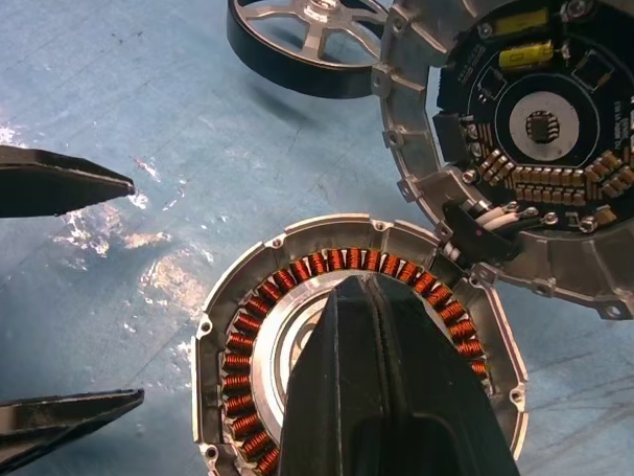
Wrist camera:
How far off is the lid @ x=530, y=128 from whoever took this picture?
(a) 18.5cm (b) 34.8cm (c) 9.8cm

(c) 9.8cm

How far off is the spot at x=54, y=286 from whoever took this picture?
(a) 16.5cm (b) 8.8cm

(a) 16.5cm

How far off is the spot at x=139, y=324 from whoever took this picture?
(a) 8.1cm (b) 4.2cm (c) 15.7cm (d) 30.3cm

(c) 15.7cm

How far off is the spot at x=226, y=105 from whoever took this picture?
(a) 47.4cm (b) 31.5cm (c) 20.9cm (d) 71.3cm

(c) 20.9cm

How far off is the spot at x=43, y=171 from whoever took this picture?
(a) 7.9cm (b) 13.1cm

(b) 13.1cm

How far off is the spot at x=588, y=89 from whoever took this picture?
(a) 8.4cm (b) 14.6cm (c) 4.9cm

(a) 8.4cm

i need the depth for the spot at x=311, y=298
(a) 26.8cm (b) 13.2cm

(b) 13.2cm

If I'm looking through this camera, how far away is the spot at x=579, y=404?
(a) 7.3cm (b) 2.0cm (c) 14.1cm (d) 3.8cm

(c) 14.1cm

